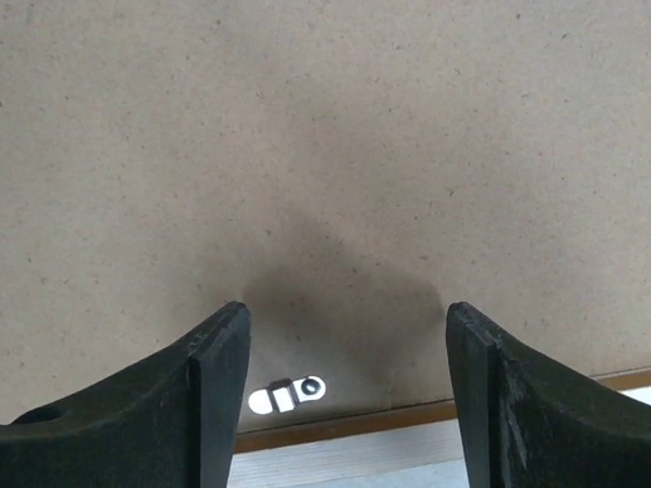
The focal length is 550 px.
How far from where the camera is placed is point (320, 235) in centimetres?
16.1

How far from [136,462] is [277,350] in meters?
0.10

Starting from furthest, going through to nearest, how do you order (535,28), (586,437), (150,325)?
1. (150,325)
2. (535,28)
3. (586,437)

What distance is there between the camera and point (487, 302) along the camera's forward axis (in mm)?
168

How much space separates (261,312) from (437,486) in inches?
3.47

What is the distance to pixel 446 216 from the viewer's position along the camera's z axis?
16.0cm

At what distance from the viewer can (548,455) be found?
7.1 centimetres

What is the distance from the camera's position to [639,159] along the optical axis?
0.16 m

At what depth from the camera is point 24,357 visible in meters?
0.17

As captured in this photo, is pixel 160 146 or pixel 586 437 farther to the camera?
pixel 160 146

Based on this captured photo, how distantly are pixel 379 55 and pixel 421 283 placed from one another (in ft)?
0.22

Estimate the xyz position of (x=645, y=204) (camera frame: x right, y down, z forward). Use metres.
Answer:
(0.097, -0.012, 0.159)

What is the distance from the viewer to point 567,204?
0.16m

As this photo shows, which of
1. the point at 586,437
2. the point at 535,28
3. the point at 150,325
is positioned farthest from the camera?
the point at 150,325

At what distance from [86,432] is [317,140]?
0.11 metres

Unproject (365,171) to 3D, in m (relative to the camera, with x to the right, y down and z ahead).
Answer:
(0.012, -0.020, 0.156)

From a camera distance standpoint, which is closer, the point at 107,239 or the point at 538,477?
the point at 538,477

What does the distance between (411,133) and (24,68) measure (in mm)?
103

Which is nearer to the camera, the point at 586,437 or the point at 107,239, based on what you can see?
the point at 586,437

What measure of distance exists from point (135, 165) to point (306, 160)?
0.154 feet

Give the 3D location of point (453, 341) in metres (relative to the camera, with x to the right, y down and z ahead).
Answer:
(0.033, 0.025, 0.139)

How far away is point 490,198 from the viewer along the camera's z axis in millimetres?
158

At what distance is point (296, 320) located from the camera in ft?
0.55
